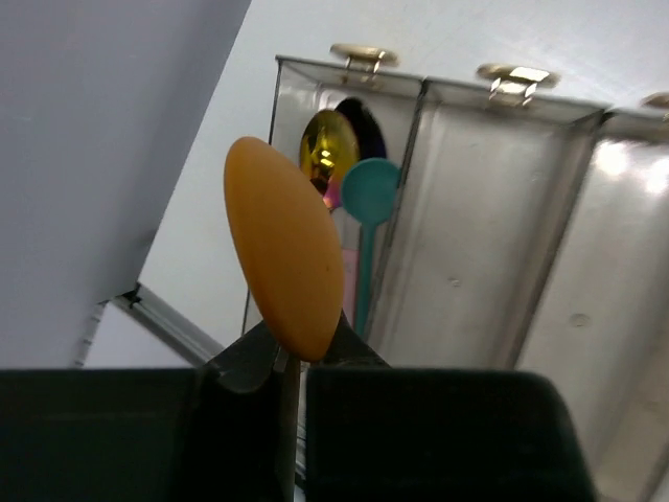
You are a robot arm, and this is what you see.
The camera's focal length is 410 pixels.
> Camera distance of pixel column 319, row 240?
4.0in
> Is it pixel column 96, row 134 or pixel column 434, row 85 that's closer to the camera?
pixel column 434, row 85
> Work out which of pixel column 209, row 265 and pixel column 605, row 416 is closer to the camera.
pixel column 605, row 416
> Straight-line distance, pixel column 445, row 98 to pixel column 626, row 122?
3.7in
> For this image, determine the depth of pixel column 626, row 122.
8.4in
